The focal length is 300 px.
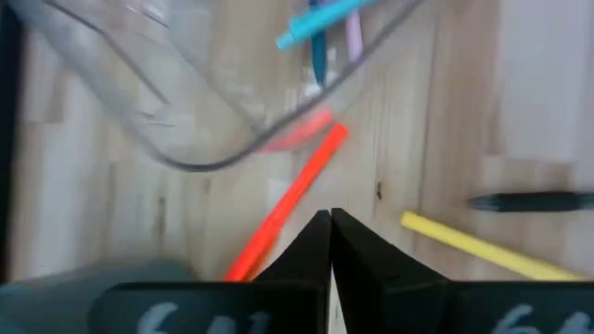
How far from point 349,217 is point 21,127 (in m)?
0.302

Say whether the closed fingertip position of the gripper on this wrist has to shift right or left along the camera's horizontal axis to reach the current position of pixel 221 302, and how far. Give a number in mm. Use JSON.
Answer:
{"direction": "left", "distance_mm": 19}

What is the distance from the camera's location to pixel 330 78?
0.636 ft

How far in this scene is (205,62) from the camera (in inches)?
8.44

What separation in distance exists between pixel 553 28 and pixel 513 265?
0.135 meters

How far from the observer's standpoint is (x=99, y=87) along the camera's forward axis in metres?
0.235

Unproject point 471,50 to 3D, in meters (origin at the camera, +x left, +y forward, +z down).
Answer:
(-0.101, 0.175, -0.070)

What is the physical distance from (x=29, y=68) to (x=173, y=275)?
21.8cm

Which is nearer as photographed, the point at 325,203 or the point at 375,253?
the point at 375,253

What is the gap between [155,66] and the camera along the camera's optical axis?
0.224 m

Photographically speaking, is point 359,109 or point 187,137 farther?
point 187,137

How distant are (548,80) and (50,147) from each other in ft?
1.170

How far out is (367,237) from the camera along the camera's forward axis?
8.0cm

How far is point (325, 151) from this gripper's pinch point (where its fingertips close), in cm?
8.7

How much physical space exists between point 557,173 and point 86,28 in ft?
1.124

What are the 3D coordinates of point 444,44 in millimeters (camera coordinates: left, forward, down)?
(-87, 179, -75)

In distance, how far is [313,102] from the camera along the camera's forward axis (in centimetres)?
19.7

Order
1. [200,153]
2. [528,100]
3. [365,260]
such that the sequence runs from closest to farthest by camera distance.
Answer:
[365,260] → [528,100] → [200,153]

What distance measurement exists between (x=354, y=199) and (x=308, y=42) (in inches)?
4.21

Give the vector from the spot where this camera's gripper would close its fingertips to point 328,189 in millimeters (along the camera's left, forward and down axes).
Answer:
(-8, 84, -6)

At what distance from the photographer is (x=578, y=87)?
163 mm

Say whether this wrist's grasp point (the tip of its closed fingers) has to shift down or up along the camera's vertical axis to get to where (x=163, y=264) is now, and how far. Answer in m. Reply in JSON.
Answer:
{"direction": "down", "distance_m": 0.049}

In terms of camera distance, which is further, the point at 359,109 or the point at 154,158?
the point at 154,158

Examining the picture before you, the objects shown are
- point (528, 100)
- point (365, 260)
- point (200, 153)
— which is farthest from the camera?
point (200, 153)

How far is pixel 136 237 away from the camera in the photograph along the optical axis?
22.6cm

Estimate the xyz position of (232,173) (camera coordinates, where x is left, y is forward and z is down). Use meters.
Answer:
(0.047, 0.209, 0.002)

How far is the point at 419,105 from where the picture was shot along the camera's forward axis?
0.182 meters
